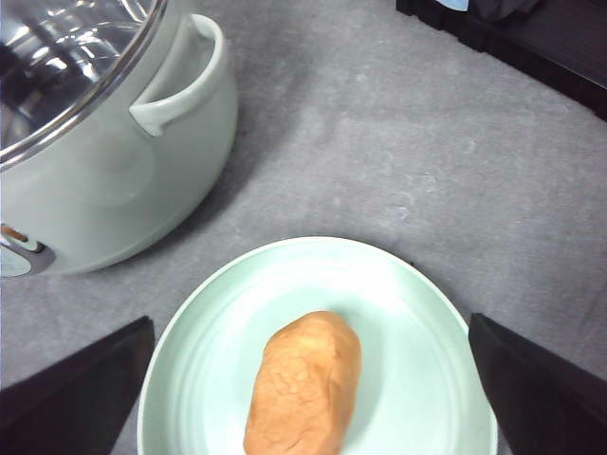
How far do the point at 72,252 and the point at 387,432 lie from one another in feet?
0.723

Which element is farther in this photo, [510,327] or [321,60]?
[321,60]

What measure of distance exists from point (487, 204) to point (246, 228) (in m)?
0.175

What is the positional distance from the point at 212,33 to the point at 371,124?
5.81 inches

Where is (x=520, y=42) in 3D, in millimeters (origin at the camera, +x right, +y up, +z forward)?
(158, 140, 327)

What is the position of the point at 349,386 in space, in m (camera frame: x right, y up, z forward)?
(0.020, -0.085, 0.229)

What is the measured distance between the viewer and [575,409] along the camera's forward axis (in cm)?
7.8

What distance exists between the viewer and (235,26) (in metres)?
0.423

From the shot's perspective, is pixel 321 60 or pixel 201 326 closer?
pixel 201 326

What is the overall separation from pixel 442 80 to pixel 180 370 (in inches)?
11.58

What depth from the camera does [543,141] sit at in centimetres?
31.2

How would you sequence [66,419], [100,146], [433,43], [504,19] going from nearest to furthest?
[66,419], [100,146], [504,19], [433,43]

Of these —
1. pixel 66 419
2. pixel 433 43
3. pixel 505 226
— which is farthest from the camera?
pixel 433 43

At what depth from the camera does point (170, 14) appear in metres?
0.241

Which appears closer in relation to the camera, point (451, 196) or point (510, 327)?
point (510, 327)

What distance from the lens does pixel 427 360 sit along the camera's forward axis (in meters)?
0.258

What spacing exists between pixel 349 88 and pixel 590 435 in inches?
13.00

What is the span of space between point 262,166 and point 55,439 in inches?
11.20

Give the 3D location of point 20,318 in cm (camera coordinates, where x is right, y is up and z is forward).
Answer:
(-22.0, -7.0, 32.5)

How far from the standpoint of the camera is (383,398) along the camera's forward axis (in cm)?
25.5

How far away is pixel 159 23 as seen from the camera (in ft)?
0.767

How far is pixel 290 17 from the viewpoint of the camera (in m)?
0.414

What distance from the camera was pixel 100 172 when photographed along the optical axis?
23.7 cm
